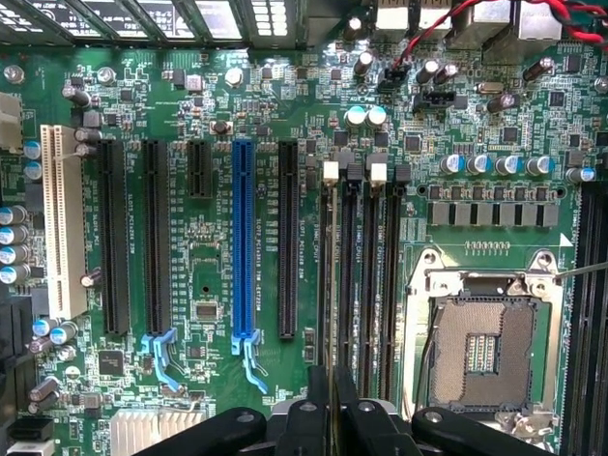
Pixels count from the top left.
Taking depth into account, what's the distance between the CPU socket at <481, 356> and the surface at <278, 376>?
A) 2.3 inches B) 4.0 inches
B) 4.0 inches

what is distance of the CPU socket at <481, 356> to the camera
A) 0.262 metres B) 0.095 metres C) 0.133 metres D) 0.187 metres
D) 0.187 metres

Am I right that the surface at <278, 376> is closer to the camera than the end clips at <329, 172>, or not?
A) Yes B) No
B) No

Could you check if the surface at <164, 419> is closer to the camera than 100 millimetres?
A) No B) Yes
A) No

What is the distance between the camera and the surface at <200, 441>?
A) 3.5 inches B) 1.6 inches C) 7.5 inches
A) 3.5 inches

